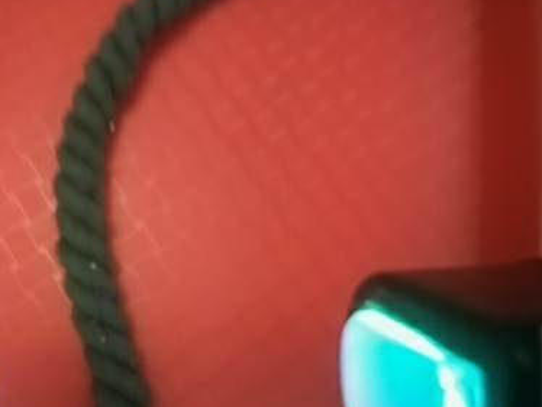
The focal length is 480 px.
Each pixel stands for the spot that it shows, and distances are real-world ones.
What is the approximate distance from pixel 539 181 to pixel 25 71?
144mm

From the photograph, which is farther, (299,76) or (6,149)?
(299,76)

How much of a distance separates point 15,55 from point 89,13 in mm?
26

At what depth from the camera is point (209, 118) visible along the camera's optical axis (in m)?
0.137

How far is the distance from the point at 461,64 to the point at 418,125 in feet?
0.087

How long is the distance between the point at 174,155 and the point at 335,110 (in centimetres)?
4.9

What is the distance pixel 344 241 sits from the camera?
0.448 ft

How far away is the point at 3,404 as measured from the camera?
111mm

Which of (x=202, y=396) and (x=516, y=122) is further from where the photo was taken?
(x=516, y=122)

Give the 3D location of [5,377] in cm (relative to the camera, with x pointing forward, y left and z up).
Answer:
(11.2, 6.6, -4.5)

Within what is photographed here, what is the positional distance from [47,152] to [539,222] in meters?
0.131

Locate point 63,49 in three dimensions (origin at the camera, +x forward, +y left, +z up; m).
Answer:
(0.133, 0.062, 0.046)

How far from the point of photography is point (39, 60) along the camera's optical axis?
5.17 inches

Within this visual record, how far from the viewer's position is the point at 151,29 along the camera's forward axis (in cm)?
13.4

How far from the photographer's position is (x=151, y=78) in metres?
0.136

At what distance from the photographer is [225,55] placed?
142 mm

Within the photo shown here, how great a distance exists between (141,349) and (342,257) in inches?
2.32

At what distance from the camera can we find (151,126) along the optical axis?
0.133 meters

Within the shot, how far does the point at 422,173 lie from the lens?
0.145m

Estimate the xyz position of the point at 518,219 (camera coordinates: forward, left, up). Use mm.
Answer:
(135, -64, -4)

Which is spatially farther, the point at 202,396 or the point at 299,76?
the point at 299,76
